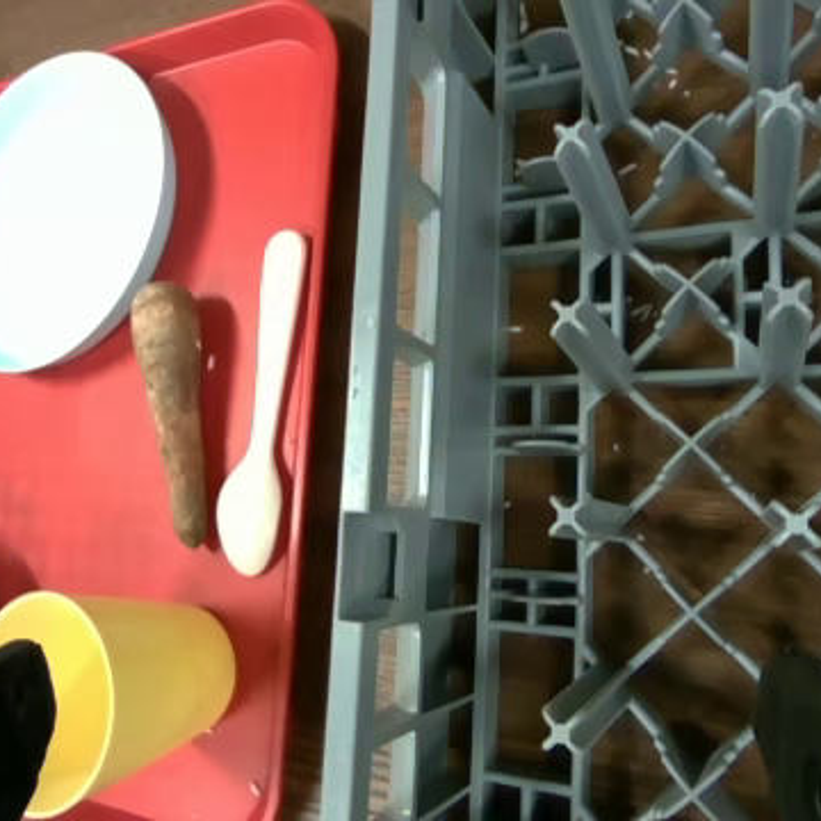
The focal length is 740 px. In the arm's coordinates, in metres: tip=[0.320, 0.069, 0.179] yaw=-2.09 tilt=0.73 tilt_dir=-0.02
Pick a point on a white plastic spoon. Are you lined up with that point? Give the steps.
White plastic spoon: pixel (252, 498)
Spot straight below the gripper: (615, 603)
Error right in the picture: about -0.155 m
Error up in the picture: about 0.042 m
Picture right, in the arm's axes = (cos(yaw), sin(yaw)) = (cos(-2.09), sin(-2.09)) = (-0.496, -0.868)
Picture up, in the arm's axes = (-sin(yaw), cos(yaw)) = (0.868, -0.496)
Move = error right * picture right + error up * picture up = -0.155 * (-0.496, -0.868) + 0.042 * (0.868, -0.496) = (0.113, 0.114) m
New position = tip + move = (0.320, 0.069) + (0.113, 0.114) = (0.433, 0.183) m
Distance to move = sqrt(0.113^2 + 0.114^2) = 0.161 m
Lined up (within 0.02 m)? 0.161 >= 0.02, so no
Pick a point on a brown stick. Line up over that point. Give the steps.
Brown stick: pixel (165, 311)
Spot straight below the gripper: (615, 603)
Error right in the picture: about -0.193 m
Error up in the picture: about 0.126 m
Picture right, in the arm's axes = (cos(yaw), sin(yaw)) = (cos(-2.09), sin(-2.09)) = (-0.496, -0.868)
Picture up, in the arm's axes = (-sin(yaw), cos(yaw)) = (0.868, -0.496)
Move = error right * picture right + error up * picture up = -0.193 * (-0.496, -0.868) + 0.126 * (0.868, -0.496) = (0.205, 0.105) m
New position = tip + move = (0.320, 0.069) + (0.205, 0.105) = (0.525, 0.174) m
Distance to move = sqrt(0.205^2 + 0.105^2) = 0.230 m
Lined up before moving (within 0.02 m)? 0.230 >= 0.02, so no
